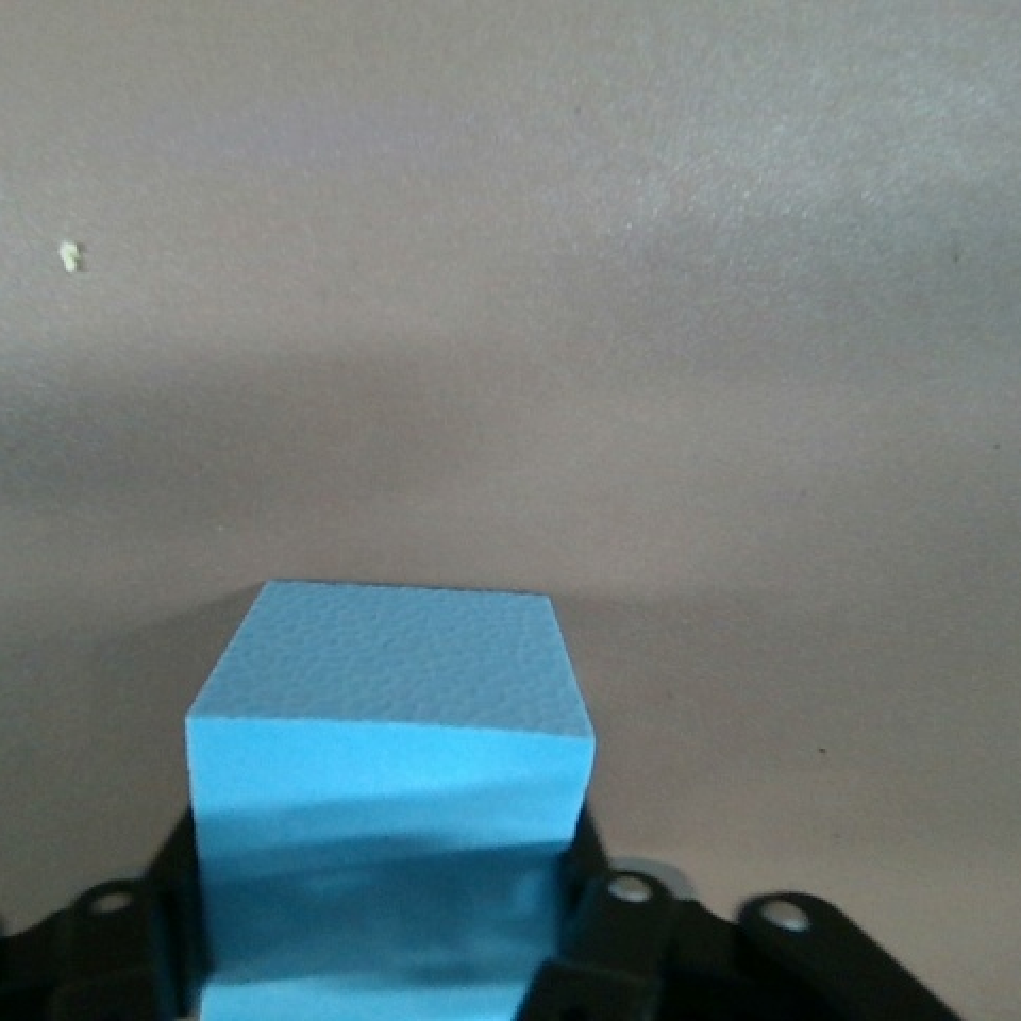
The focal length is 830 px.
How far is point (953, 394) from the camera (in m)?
0.17
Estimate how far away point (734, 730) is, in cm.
18.6
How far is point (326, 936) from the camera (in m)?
0.13
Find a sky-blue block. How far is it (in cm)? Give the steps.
Location: (390, 734)
Edge pixels: (192, 800), (581, 800)
Size in the image = 581 − 192 = 389 px
Real size ≈ 5.9 cm
Distance = focal length × real size / size in the image = 830 × 5.9 / 389 = 12.6 cm
